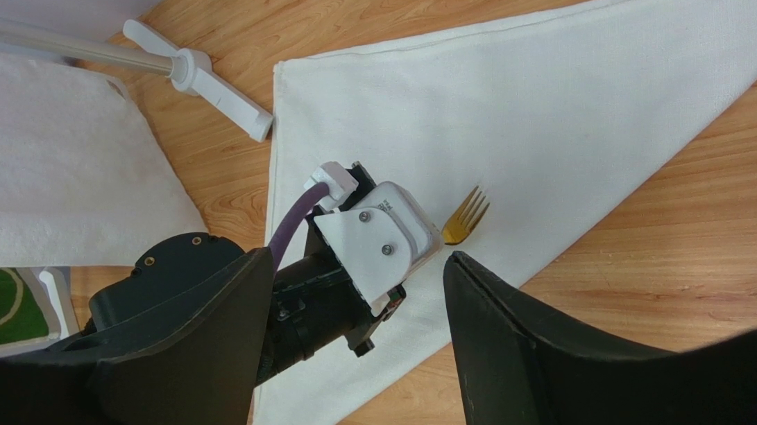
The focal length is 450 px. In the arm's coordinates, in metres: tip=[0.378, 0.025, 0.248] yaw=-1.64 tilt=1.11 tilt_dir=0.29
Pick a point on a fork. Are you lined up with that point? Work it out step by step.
Fork: at (466, 217)
Where the gripper would land if lowered vertically: (536, 253)
Gap right in the image ≈ -0.053 m
Gap up in the image ≈ 0.030 m
Image right, in the arm's axes = (cos(yaw), sin(yaw)) = (cos(-1.64), sin(-1.64)) = (-0.069, -0.998)
Image up, in the arm's axes = (-sin(yaw), cos(yaw)) = (0.998, -0.069)
Move = gap right × image right + gap up × image up = -0.053 × (-0.069, -0.998) + 0.030 × (0.998, -0.069) = (0.034, 0.051) m
New position = tip + move = (0.378, 0.025) + (0.034, 0.051) = (0.412, 0.076) m
Length of the move = √(0.034² + 0.051²) = 0.061 m
Lined up (within 0.02 m)? 0.061 ≥ 0.02, so no
